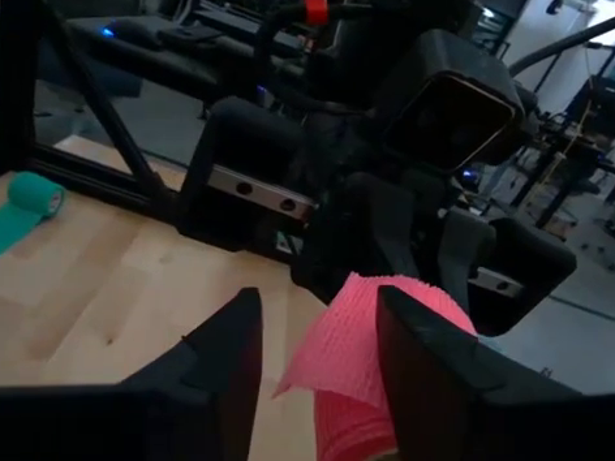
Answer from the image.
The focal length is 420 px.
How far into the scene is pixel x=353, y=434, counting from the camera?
4.0 inches
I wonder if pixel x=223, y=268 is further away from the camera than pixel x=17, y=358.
Yes
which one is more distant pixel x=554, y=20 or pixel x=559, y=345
Pixel x=554, y=20
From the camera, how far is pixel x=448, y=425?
2.7 inches
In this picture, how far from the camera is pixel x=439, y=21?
8.7 inches
